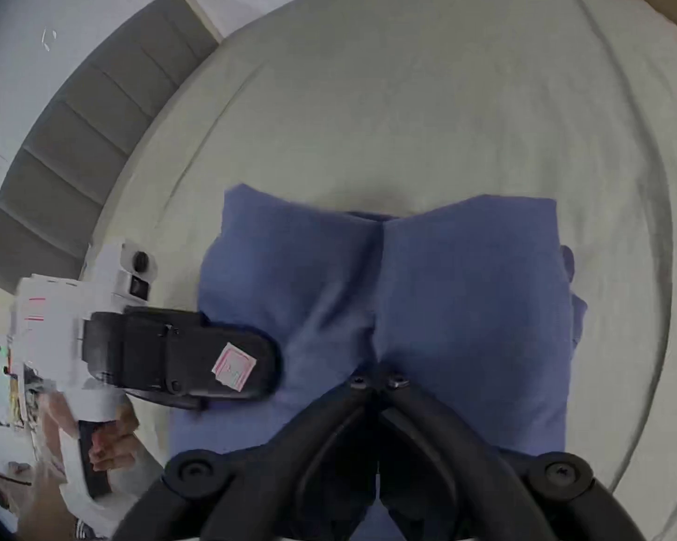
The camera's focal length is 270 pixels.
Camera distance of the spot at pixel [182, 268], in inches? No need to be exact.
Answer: Around 9 inches
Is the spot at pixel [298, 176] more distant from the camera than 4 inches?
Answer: Yes
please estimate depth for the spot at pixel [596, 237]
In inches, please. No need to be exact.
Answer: Around 4 inches
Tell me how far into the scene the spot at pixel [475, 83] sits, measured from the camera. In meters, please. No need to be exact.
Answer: Around 0.16 meters
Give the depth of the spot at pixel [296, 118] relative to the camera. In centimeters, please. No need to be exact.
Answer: Around 23 centimeters
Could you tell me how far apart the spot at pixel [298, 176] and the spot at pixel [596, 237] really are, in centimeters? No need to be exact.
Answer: Around 21 centimeters
